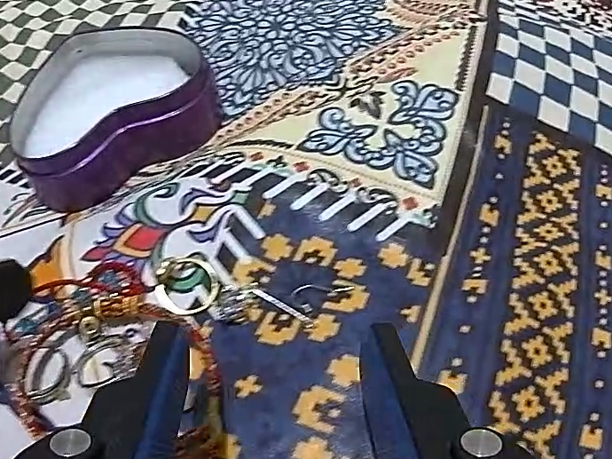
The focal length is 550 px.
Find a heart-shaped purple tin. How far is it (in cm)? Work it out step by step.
Pixel: (159, 128)
Opposite edges: (16, 157), (202, 54)
Size in pixels = sqrt((202 - 16)^2 + (157 - 54)^2) = 213 px
Physical size ≈ 9.8 cm
Depth = focal length * physical size / size in pixels = 550 * 9.8 / 213 = 25.3 cm
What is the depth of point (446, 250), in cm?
17.6
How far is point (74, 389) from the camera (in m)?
0.15
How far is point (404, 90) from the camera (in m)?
0.21
